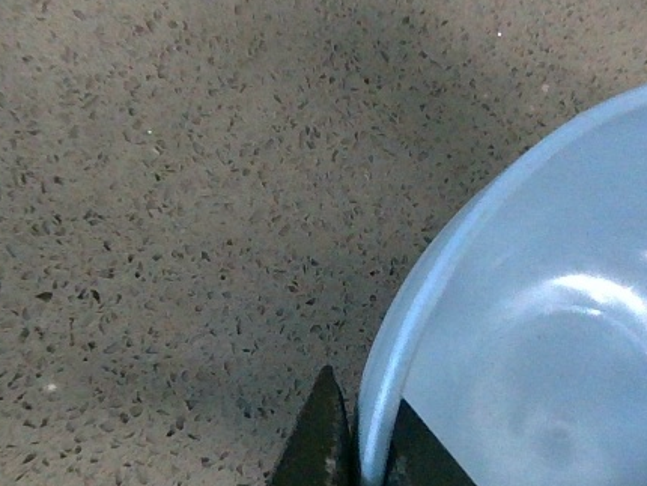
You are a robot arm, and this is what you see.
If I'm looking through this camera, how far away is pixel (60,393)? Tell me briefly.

About 5.3 inches from the camera.

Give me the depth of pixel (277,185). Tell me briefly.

About 6.6 inches from the camera.

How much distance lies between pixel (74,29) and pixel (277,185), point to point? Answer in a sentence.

I'd say 2.6 inches.

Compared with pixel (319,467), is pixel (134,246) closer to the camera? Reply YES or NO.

NO

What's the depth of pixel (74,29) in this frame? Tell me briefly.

Maybe 6.0 inches.

